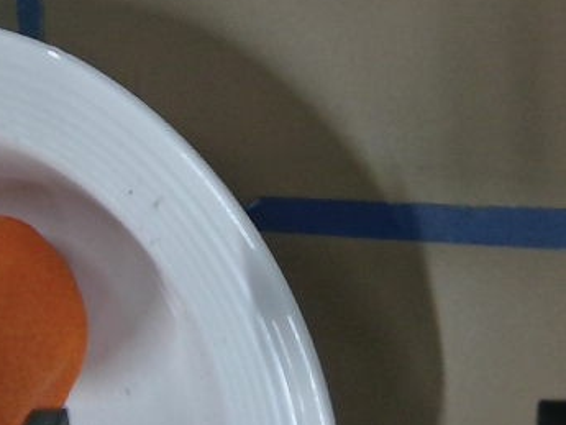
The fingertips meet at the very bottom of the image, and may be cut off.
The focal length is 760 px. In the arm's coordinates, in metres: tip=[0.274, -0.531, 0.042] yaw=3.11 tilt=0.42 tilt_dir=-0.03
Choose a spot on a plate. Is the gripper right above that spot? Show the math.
Plate: at (256, 294)
Going straight down, the gripper lands at: (319, 395)
Offset right in the image ≈ -0.013 m
Offset up in the image ≈ 0.023 m
Image right, in the arm's axes = (cos(yaw), sin(yaw)) = (cos(3.11), sin(3.11)) = (-1.000, 0.032)
Image up, in the arm's axes = (-sin(yaw), cos(yaw)) = (-0.032, -1.000)
Move = offset right × image right + offset up × image up = -0.013 × (-1.000, 0.032) + 0.023 × (-0.032, -1.000) = (0.012, -0.023) m
Target = tip + move = (0.274, -0.531) + (0.012, -0.023) = (0.286, -0.554) m
Length of the move = √(0.012² + (-0.023)²) = 0.026 m
Lined up (within 0.02 m)? 0.026 ≥ 0.02, so no
